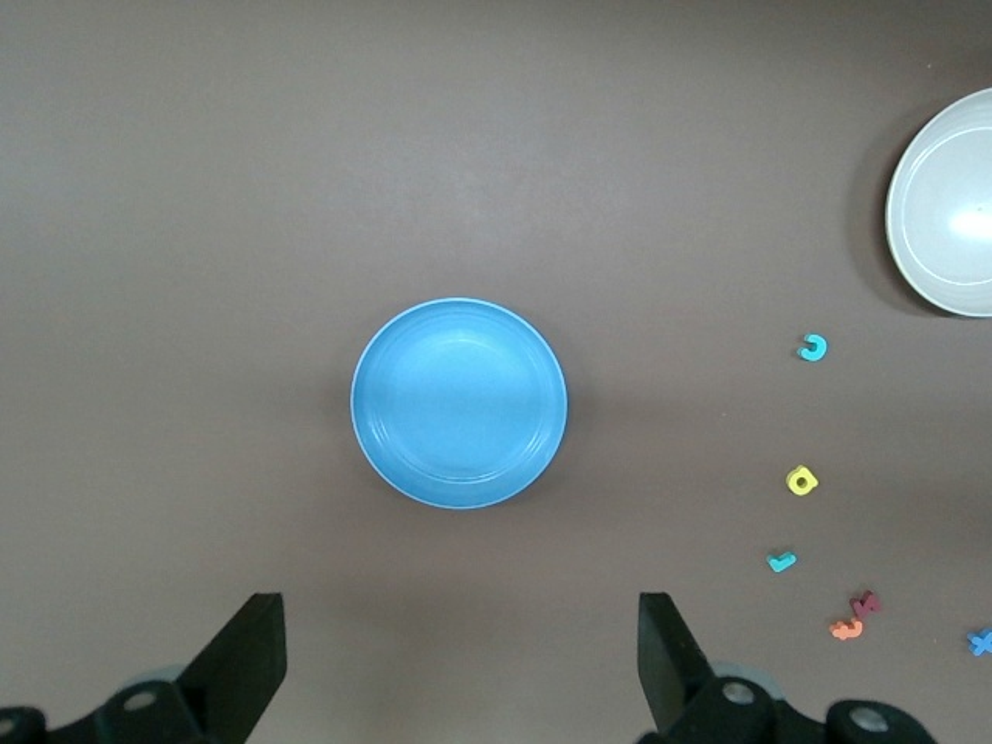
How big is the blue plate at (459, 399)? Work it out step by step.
Real span ~ 19.7 cm
Edges: (352, 403), (566, 403)
Span in pixels = 566 - 352 = 214 px
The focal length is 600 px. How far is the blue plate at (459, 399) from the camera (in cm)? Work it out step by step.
Distance from the camera = focal length * real span / span in pixels = 600 * 19.7 / 214 = 55.2 cm
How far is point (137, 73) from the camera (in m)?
0.522
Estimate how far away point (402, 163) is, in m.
0.538
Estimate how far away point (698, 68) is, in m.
0.528
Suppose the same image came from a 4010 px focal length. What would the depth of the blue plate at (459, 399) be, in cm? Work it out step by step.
Distance from the camera = focal length * real span / span in pixels = 4010 * 19.7 / 214 = 369.1 cm
